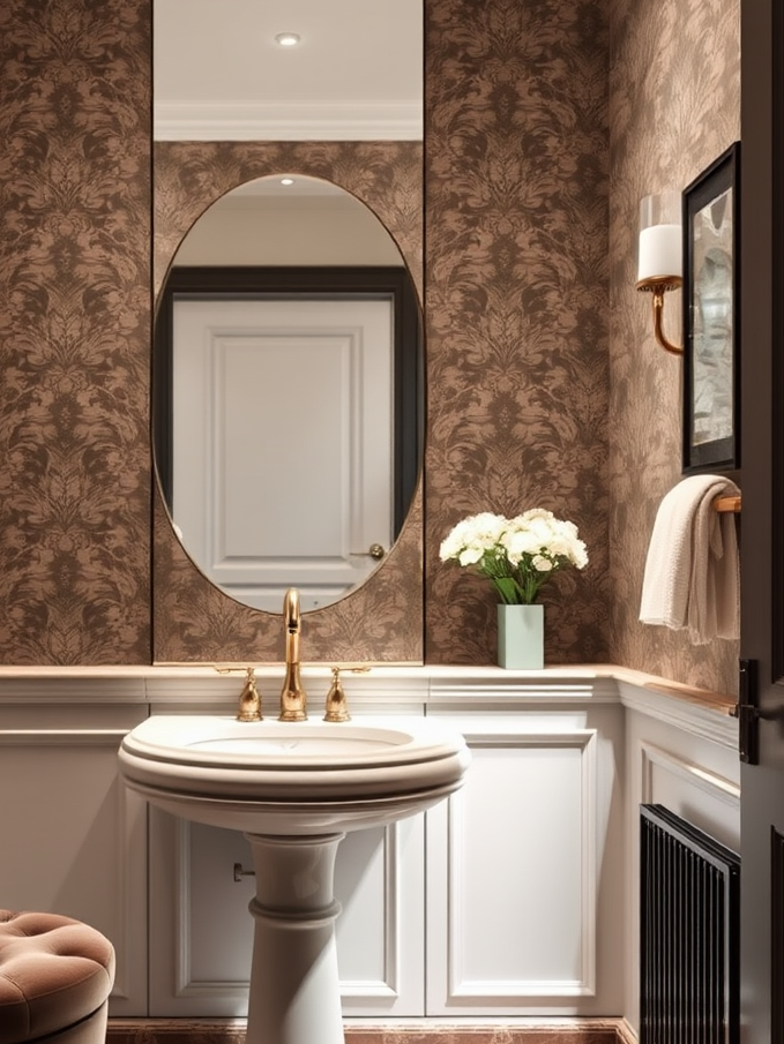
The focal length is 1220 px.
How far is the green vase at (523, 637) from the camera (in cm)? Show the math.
Edges: (520, 604), (520, 670)
Actual size ≈ 14.8 cm
Size in pixels = 670 − 604 = 66 px
Distance from the camera = focal length × actual size / size in pixels = 1220 × 14.8 / 66 = 273.6 cm
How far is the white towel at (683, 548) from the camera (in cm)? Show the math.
Edges: (693, 475), (695, 641)
Actual size ≈ 28.2 cm
Size in pixels = √((695 − 693)² + (641 − 475)²) = 166 px
Distance from the camera = focal length × actual size / size in pixels = 1220 × 28.2 / 166 = 207.3 cm
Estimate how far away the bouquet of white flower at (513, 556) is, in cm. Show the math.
Edges: (439, 556), (588, 556)
Actual size ≈ 32.4 cm
Size in pixels = 588 − 439 = 149 px
Distance from the camera = focal length × actual size / size in pixels = 1220 × 32.4 / 149 = 265.3 cm
